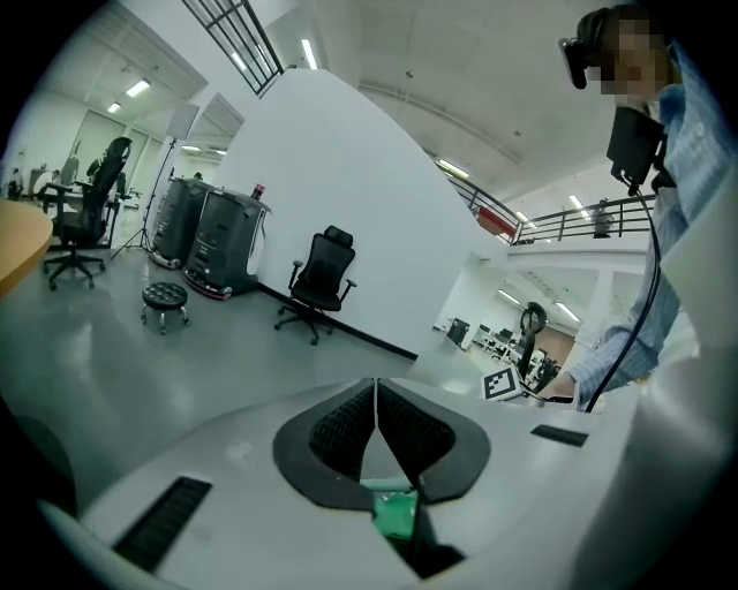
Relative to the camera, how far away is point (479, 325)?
519.3 cm

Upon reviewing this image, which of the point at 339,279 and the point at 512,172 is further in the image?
the point at 512,172

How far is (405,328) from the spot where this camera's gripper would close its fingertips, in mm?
2246

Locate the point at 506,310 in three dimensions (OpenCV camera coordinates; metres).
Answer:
(5.425, 0.650, 5.940)

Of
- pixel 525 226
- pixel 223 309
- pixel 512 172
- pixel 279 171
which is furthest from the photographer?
pixel 512 172

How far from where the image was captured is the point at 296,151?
1.784 metres

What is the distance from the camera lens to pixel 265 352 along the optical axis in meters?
1.221

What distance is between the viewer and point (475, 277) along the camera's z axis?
190.34 inches

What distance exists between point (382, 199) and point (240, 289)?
2.002 metres

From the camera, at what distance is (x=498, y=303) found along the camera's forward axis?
586.2 cm

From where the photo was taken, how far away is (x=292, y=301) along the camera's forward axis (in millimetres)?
2160

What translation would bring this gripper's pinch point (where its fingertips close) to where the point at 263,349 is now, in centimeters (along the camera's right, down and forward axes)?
(-87.1, 39.2, 112.3)

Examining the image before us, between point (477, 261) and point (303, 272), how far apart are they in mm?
4956

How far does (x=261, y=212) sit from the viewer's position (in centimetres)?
161.8

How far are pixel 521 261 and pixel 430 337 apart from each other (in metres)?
2.811

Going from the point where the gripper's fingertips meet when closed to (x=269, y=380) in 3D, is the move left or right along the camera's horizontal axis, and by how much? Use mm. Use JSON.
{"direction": "left", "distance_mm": 683}

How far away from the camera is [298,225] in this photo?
1983 mm

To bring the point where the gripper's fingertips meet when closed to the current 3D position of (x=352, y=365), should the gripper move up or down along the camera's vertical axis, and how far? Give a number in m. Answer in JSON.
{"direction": "down", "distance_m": 0.647}

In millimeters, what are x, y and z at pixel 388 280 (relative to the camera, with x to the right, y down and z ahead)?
(210, -173, 2163)

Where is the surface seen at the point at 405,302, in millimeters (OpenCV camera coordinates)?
(440, 105, 2220)

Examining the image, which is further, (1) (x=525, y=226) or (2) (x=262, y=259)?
(1) (x=525, y=226)

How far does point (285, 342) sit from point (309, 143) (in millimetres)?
2426

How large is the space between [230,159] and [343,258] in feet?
7.670

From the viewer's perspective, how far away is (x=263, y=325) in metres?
1.526

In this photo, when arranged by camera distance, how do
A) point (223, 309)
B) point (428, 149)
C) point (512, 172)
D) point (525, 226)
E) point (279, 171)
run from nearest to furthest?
point (223, 309) < point (279, 171) < point (525, 226) < point (512, 172) < point (428, 149)

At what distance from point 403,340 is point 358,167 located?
7.617ft
